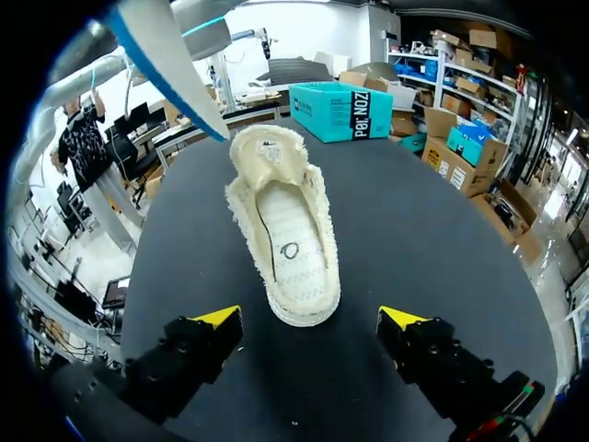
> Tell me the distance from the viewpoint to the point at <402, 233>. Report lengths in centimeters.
25.8cm
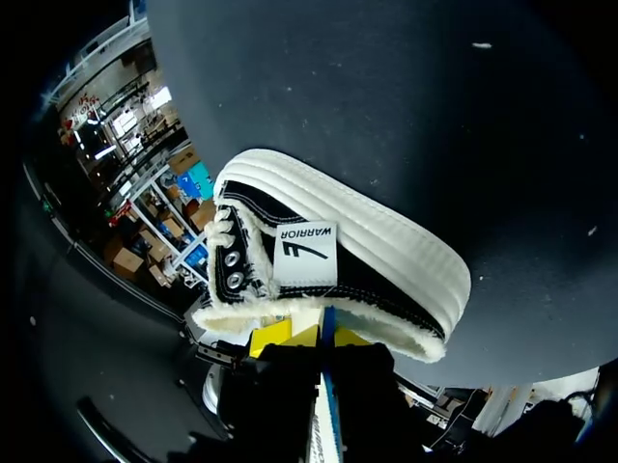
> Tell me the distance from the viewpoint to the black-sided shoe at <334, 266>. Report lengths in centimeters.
10.0cm
